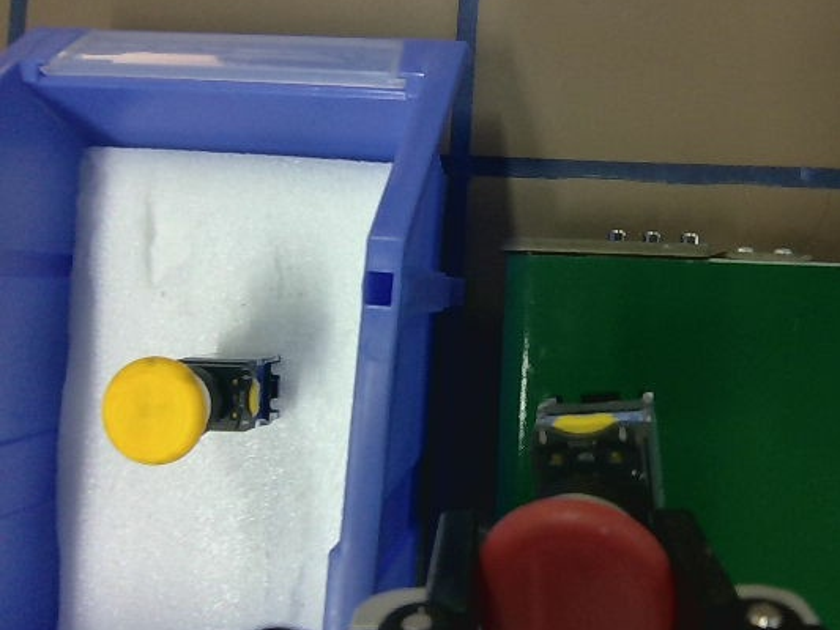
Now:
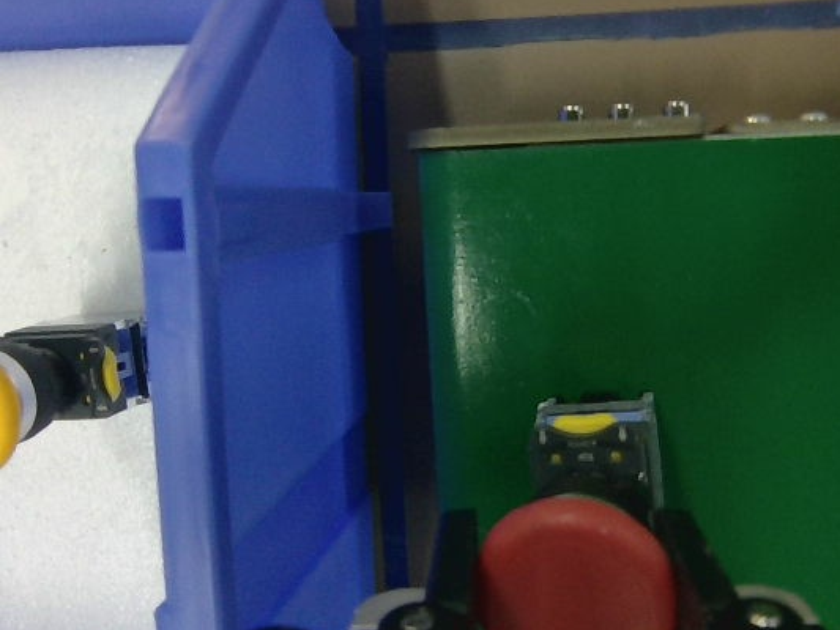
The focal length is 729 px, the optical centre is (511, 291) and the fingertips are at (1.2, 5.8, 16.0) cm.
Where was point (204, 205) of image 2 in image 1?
[403, 278]
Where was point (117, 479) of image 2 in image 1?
[223, 489]
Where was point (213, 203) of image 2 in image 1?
[405, 278]
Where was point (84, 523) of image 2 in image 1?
[188, 526]
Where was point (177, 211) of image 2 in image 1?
[387, 281]
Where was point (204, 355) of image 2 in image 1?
[388, 378]
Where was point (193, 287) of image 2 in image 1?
[390, 331]
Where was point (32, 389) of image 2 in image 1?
[209, 401]
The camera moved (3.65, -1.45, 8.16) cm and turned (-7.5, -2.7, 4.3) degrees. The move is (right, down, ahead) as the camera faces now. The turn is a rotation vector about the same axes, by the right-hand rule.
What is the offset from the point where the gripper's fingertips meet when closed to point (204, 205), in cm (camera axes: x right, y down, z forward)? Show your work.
Match in image 1: (403, 278)
Lens distortion: small
Corrected for the turn = (403, 278) rotated by (7.5, 2.7, -4.3) degrees = (433, 189)
Shift in x = 433 − 204 = 229 px
Pixels from centre = 433 − 511 = -78 px
Depth = (focal length × move right − pixels from centre × move ahead) / shift = (729 × 3.65 − (-78) × 8.16) / 229 = (2660.85 − (-636.48)) / 229 = 3297.33 / 229 = 14.4 cm
Right of the camera = (x − centre x) × depth / focal length = (204 − 511) × 14.4 / 729 = -6.1 cm
Down from the camera = (y − centre y) × depth / focal length = (205 − 291) × 14.4 / 729 = -1.7 cm
Offset = (right, down, depth) − fingertips = (-6.1, -1.7, 14.4) − (1.2, 5.8, 16.0) = (-7.3, -7.5, -1.6) cm
Between the fingers? no
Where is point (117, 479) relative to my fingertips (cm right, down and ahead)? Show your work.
Match in image 1: (223, 489)
Lens distortion: small
Corrected for the turn = (223, 489) rotated by (7.5, 2.7, -4.3) degrees = (281, 406)
Shift in x = 281 − 117 = 164 px
Pixels from centre = 281 − 511 = -230 px
Depth = (focal length × move right − pixels from centre × move ahead) / shift = (729 × 3.65 − (-230) × 8.16) / 164 = (2660.85 − (-1876.8)) / 164 = 4537.65 / 164 = 27.7 cm
Right of the camera = (x − centre x) × depth / focal length = (117 − 511) × 27.7 / 729 = -15.0 cm
Down from the camera = (y − centre y) × depth / focal length = (479 − 291) × 27.7 / 729 = 7.1 cm
Offset = (right, down, depth) − fingertips = (-15.0, 7.1, 27.7) − (1.2, 5.8, 16.0) = (-16.2, 1.3, 11.7) cm
Between the fingers? no
